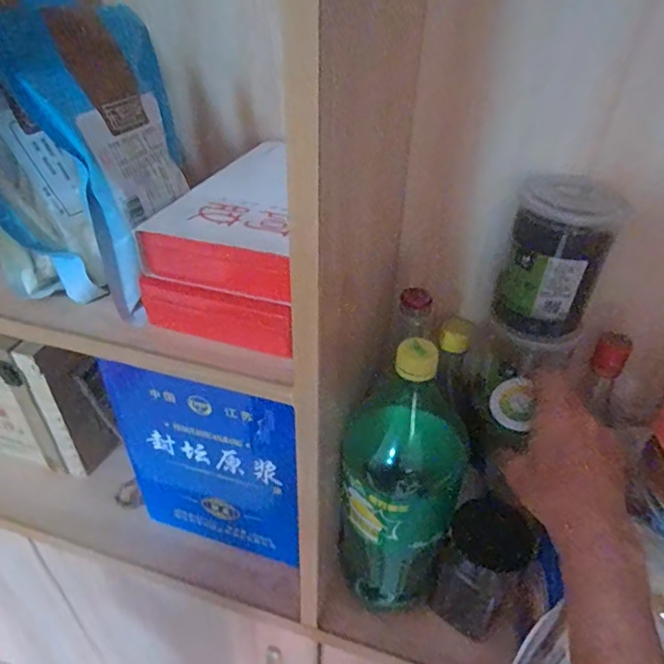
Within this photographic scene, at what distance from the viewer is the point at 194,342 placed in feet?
1.19

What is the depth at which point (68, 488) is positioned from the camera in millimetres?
652

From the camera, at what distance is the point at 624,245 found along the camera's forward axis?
0.48m

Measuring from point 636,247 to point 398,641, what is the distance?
0.45m

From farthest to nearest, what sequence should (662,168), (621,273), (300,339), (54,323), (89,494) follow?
(89,494), (621,273), (662,168), (54,323), (300,339)

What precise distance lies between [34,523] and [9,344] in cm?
23.2

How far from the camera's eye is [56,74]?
1.054 ft

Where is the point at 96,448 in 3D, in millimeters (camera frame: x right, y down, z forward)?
(-312, 154, 677)

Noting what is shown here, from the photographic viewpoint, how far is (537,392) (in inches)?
16.11

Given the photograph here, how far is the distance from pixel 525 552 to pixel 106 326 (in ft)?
1.37

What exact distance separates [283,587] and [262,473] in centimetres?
15.2

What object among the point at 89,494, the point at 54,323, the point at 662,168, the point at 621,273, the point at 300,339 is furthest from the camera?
the point at 89,494

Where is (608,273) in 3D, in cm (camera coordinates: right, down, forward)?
(26.7, -5.6, 49.2)

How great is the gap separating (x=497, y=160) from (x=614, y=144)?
0.10 meters

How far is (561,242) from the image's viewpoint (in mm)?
411

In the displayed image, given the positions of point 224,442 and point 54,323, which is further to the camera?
point 224,442

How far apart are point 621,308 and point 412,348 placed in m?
0.27

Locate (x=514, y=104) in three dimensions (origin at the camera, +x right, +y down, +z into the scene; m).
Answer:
(0.163, -0.203, 0.455)

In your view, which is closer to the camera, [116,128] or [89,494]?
[116,128]

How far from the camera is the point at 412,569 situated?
1.608ft

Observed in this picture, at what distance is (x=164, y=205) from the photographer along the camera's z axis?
1.240 ft

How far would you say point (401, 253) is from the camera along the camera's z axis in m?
0.55

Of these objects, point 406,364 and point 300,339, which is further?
point 406,364
